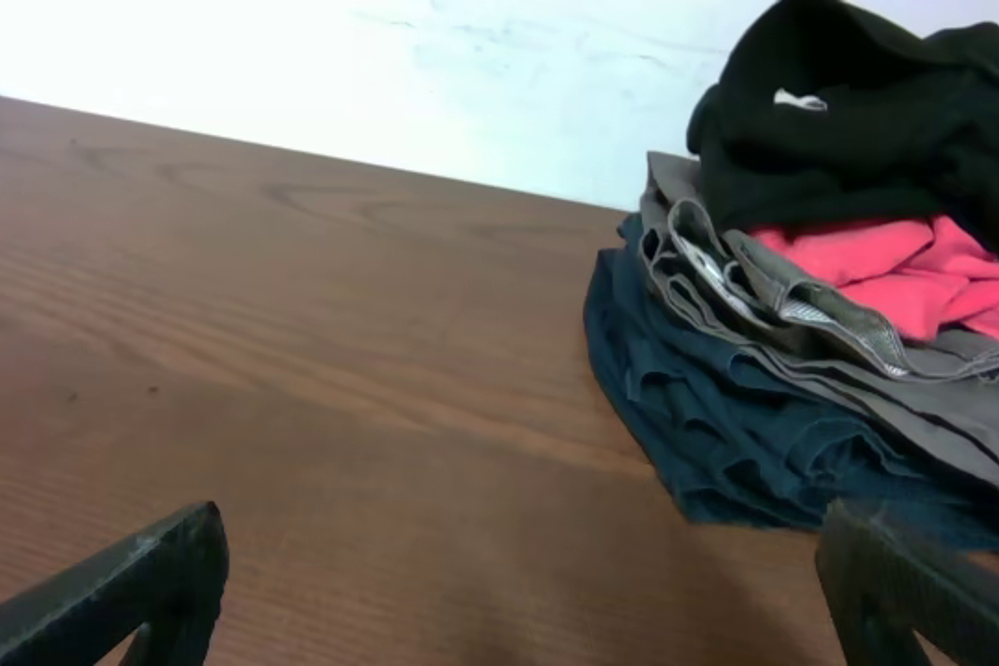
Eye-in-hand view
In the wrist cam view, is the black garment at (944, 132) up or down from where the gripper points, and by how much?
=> Up by 4.0 centimeters
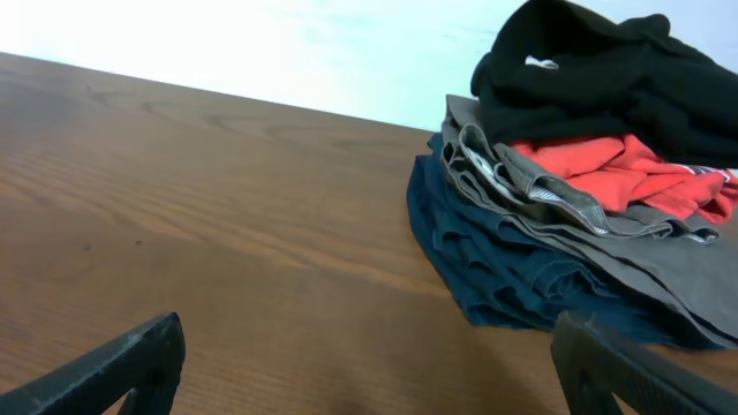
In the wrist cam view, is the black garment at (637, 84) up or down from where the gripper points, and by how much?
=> Up by 3.8 centimeters
